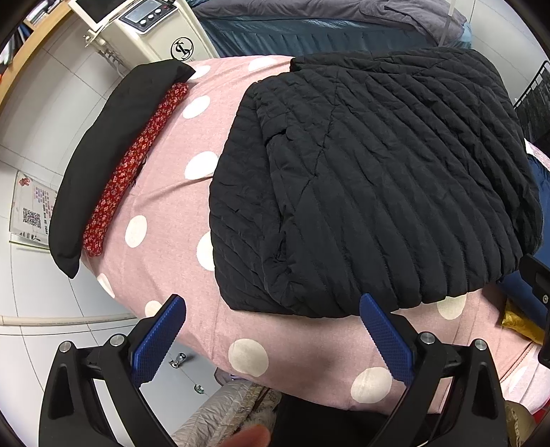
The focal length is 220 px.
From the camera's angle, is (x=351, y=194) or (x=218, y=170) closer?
(x=351, y=194)

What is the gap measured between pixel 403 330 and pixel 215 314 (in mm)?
322

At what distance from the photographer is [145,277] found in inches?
15.23

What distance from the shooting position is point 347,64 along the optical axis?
29.3 centimetres

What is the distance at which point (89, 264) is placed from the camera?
1.486 feet

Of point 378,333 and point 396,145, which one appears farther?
point 396,145

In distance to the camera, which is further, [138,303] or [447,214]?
[138,303]

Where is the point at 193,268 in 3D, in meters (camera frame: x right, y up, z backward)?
(-0.142, -0.078, -0.360)

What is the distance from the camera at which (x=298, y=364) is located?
28.9 centimetres

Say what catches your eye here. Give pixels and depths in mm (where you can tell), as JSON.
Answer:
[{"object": "black quilted jacket", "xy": [373, 184], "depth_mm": 204}, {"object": "white machine", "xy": [145, 24]}, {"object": "folded black garment", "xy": [110, 156], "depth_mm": 399}, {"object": "pink polka-dot cover", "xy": [160, 190], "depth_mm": 423}]

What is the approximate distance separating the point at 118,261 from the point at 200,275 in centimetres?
26.0

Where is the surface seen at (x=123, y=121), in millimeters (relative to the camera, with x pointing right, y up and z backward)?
(-382, 264, -415)

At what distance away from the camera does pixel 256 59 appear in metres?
0.467

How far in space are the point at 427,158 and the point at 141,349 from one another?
29.9 centimetres

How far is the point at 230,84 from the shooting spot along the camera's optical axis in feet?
1.502

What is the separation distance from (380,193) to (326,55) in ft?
1.003

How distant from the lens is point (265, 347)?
306mm

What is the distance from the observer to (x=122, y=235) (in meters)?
0.437
